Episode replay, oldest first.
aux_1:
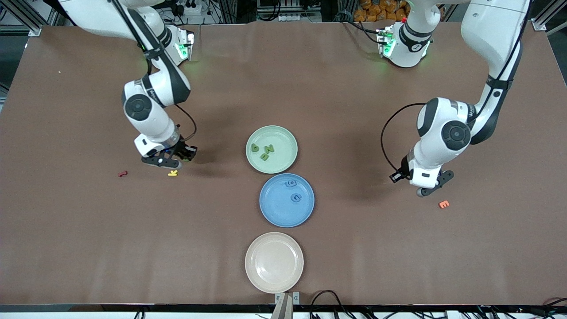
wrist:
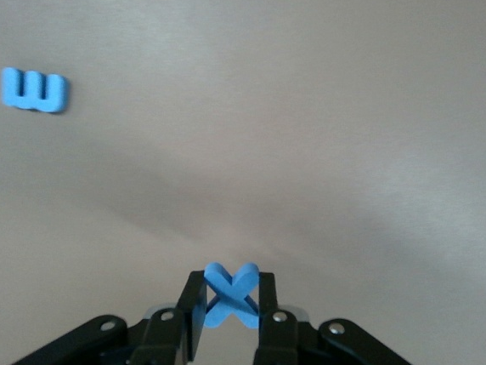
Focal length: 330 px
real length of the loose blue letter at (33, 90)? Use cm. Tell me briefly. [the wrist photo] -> Roughly 3.9 centimetres.
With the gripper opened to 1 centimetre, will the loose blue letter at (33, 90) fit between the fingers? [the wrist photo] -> No.
